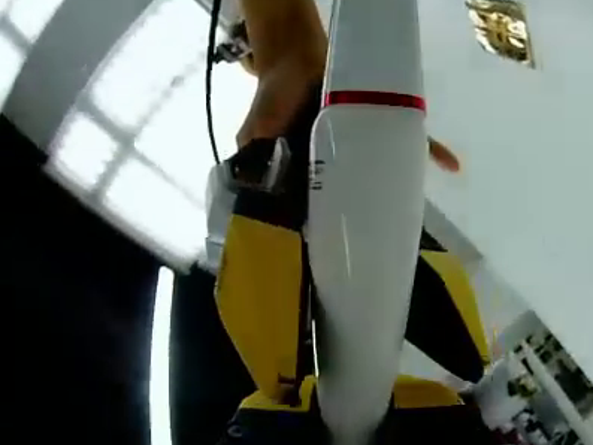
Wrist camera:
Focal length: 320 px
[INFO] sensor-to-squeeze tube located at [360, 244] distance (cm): 6.6
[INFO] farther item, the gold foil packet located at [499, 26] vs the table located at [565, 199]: table
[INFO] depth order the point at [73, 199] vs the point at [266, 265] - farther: point at [73, 199]
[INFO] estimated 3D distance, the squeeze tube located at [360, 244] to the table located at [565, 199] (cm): 35.8
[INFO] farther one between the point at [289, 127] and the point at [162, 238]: point at [162, 238]
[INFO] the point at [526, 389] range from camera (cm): 304.7
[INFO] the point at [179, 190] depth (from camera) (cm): 243.9
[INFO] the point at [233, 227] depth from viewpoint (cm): 8.9
